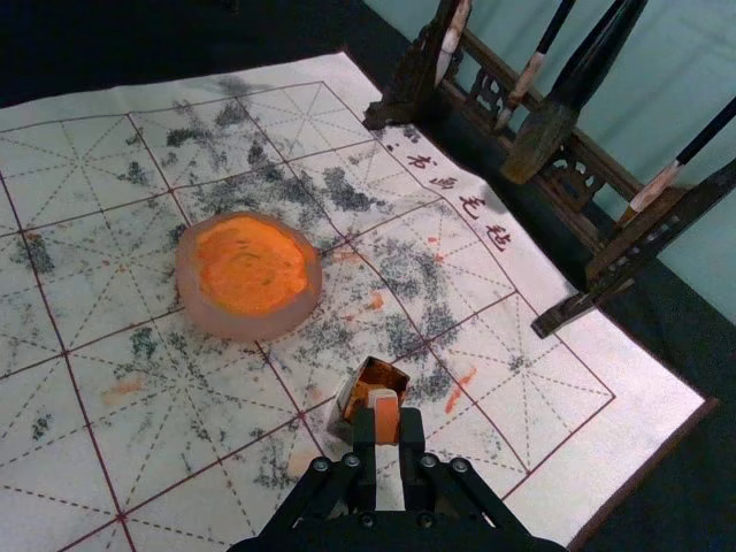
what depth is point (263, 54) at
Answer: Somewhere near 47.8 centimeters.
what depth is the block near (385, 418) at
Answer: Somewhere near 15.6 centimeters.
what depth is point (457, 355) at
Answer: Somewhere near 30.6 centimeters.
what depth is point (461, 150) at
Answer: Somewhere near 44.7 centimeters.
what depth is point (661, 401) at
Answer: Somewhere near 31.5 centimeters.
what depth is point (439, 198) at
Answer: Somewhere near 38.7 centimeters.
